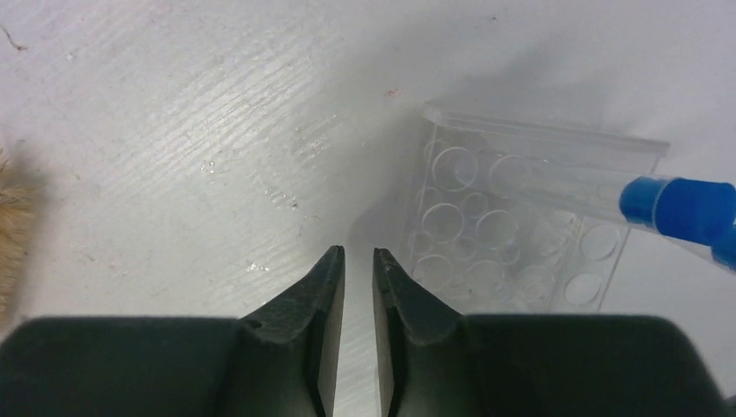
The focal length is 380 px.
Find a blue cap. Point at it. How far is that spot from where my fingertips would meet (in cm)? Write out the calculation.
Where the fingertips would meet: at (357, 254), depth ≈ 14.9 cm
Blue cap: at (686, 208), depth ≈ 8.0 cm
Ahead = object depth - fingertip depth = 8.0 - 14.9 = -6.9 cm
Right of the fingertips ≈ 7.2 cm
Down from the fingertips ≈ -1.8 cm
Distance = √(ahead² + right² + down²) = √((-6.9)² + 7.2² + (-1.8)²) = 10.1 cm
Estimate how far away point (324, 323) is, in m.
0.08
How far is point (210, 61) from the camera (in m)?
0.14
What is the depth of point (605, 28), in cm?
14.1
